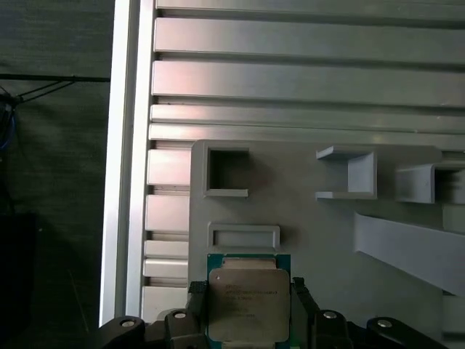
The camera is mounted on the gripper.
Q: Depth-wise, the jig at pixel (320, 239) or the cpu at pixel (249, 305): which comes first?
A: the cpu
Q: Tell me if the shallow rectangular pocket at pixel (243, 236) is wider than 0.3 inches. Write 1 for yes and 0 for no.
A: 1
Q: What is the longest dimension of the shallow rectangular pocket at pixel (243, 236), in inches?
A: approximately 2.3 inches
